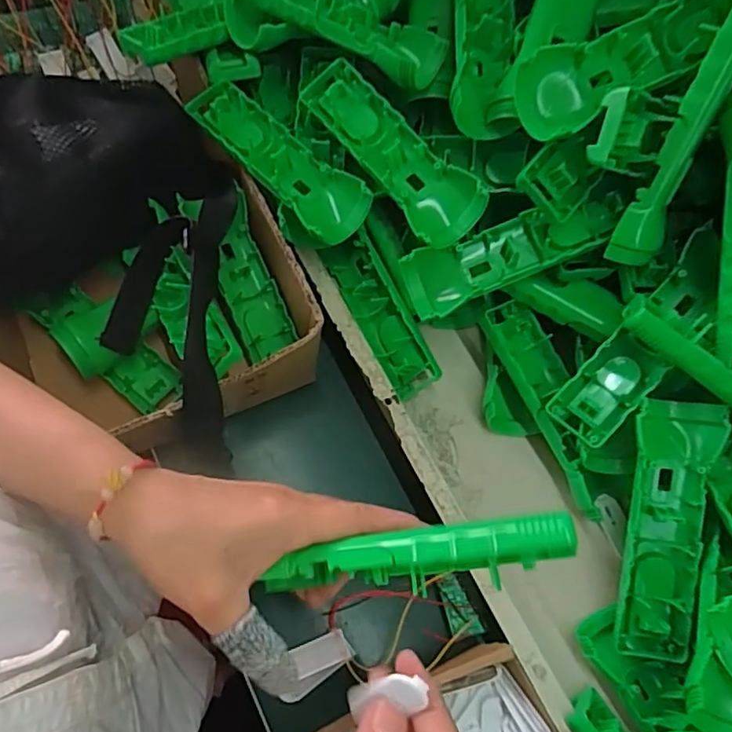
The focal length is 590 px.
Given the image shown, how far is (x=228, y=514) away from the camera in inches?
10.34

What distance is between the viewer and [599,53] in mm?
373

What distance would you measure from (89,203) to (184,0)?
0.20 m

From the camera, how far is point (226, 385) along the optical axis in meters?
0.38

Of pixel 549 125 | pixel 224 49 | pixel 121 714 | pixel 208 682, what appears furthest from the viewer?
pixel 224 49

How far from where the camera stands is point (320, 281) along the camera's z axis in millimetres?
453

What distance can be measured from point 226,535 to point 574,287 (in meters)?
0.29

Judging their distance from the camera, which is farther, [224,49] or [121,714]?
[224,49]

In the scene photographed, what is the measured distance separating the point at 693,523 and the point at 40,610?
1.195ft

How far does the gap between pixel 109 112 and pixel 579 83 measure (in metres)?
0.31

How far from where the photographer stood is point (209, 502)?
0.875 feet

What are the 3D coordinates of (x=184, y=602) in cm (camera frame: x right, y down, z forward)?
(-8.0, 10.5, 24.4)

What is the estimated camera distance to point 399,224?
0.46 meters

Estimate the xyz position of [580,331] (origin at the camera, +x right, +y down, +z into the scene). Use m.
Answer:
(0.144, -0.021, 0.422)

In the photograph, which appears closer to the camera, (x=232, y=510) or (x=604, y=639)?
(x=232, y=510)

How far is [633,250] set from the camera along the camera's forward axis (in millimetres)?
391

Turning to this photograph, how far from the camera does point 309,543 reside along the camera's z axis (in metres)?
0.27

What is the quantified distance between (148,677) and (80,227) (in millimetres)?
312

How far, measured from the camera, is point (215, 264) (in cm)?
40.1

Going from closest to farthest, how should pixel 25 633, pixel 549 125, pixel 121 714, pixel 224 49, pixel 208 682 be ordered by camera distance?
pixel 25 633 < pixel 121 714 < pixel 549 125 < pixel 208 682 < pixel 224 49

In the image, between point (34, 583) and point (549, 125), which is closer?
point (34, 583)

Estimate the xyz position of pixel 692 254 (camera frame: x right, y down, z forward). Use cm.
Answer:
(20.0, -6.6, 39.6)

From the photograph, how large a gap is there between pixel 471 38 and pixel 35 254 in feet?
1.05
